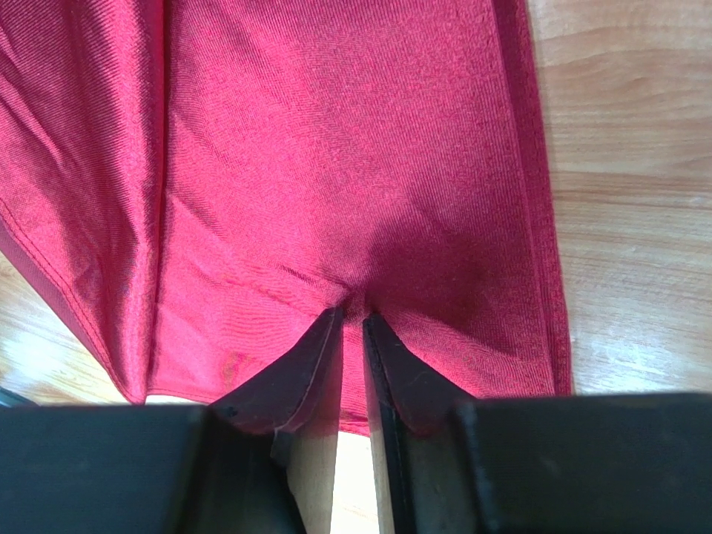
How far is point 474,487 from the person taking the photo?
0.034 metres

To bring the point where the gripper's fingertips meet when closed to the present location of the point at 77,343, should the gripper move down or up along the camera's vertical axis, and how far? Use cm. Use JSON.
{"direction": "down", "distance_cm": 3.0}

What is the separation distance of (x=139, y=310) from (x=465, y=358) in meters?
0.145

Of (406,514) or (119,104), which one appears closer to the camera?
(406,514)

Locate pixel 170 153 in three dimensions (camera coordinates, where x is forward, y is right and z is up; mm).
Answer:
(148, -57, 35)

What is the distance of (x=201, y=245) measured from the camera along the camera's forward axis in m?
0.166

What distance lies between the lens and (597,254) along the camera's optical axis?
105 millimetres

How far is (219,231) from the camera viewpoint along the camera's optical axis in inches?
6.19

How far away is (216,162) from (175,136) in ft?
0.052

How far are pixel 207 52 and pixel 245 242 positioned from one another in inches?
2.28

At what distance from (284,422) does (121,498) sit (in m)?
0.037

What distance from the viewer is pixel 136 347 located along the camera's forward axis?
23.0 cm

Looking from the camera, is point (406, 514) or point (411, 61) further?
point (411, 61)

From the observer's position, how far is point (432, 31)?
0.093 metres

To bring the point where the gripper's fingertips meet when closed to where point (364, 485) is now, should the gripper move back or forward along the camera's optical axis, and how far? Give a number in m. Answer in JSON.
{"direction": "forward", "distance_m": 0.073}

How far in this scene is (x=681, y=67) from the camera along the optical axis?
0.259 feet

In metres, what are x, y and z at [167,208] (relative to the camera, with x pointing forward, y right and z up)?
(0.163, -0.064, 0.020)

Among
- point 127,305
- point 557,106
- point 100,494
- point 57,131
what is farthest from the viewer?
point 127,305

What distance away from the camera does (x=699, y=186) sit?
88 millimetres

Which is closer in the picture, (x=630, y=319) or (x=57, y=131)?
(x=630, y=319)

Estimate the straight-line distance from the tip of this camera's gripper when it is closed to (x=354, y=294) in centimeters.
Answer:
0.9

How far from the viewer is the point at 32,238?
0.224 m

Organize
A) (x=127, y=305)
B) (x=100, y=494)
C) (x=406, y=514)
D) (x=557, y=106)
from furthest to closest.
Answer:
1. (x=127, y=305)
2. (x=557, y=106)
3. (x=406, y=514)
4. (x=100, y=494)

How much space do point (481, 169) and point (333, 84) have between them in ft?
0.127

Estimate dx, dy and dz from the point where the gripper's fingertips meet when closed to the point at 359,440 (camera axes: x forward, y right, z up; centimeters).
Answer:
(5.1, 0.1, -5.6)

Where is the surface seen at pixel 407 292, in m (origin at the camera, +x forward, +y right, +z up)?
(0.135, 0.015, -0.007)
